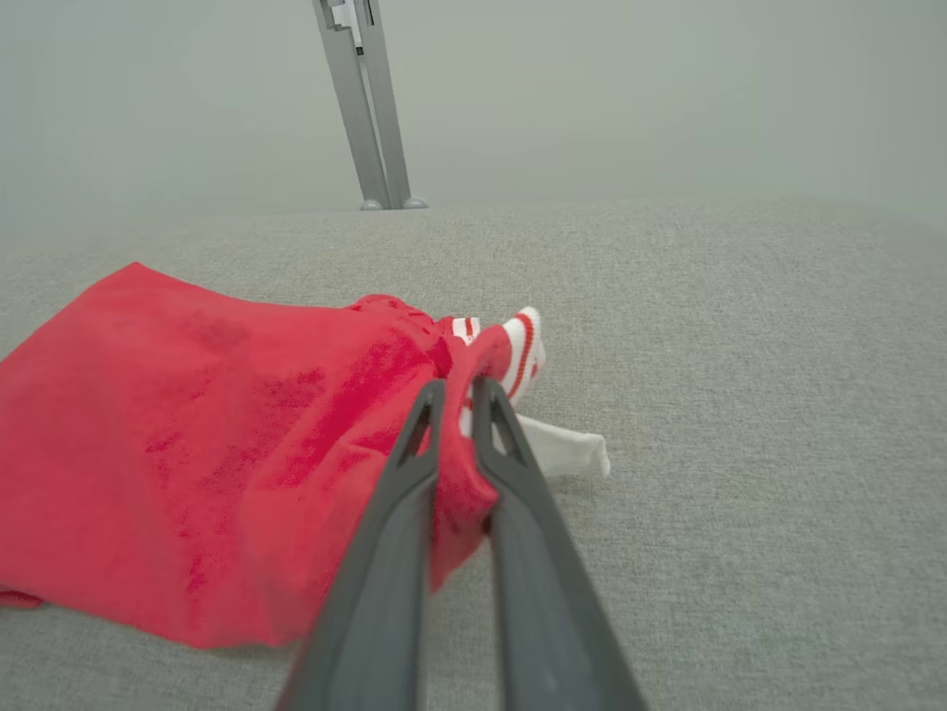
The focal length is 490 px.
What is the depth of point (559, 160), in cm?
66.1
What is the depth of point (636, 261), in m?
0.337
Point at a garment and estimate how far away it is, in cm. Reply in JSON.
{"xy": [138, 482], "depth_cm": 19.3}
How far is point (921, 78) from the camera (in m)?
0.529
